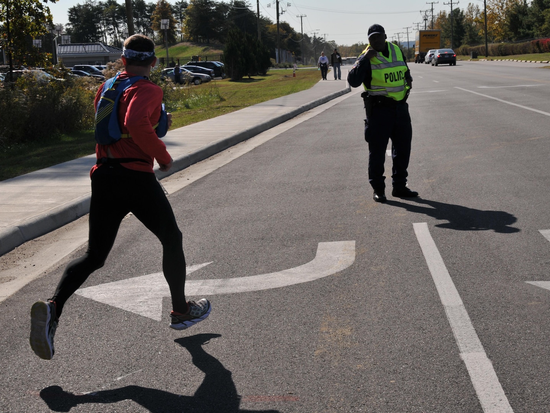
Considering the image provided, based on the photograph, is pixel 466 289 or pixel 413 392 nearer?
pixel 413 392

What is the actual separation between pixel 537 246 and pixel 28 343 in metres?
4.02

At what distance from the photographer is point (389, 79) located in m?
7.13

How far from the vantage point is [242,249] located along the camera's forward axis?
5.80 m

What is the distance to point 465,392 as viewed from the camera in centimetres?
312

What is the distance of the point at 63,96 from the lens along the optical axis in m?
15.4

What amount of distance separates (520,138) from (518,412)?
8.94 m

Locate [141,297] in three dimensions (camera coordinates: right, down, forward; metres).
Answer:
(-1.00, 0.68, 4.74)

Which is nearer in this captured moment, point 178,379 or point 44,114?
point 178,379

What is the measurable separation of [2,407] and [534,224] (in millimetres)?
4750

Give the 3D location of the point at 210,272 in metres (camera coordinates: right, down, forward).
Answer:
(-0.53, 0.54, 5.22)

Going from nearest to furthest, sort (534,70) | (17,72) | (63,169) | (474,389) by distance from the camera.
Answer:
(474,389), (63,169), (17,72), (534,70)

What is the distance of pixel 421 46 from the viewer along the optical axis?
77745 millimetres

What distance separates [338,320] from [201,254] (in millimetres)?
2013

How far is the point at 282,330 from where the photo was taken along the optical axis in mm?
3986

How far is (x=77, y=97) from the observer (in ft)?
51.6

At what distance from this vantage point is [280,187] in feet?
27.8

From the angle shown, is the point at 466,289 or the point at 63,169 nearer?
the point at 466,289

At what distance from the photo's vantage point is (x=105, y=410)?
3207mm

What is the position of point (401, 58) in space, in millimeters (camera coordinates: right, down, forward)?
(1465, -1703, 7264)

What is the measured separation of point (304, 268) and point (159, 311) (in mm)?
1273

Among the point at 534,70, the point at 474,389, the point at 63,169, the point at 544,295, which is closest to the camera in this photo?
the point at 474,389

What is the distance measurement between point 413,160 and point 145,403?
7.31 metres
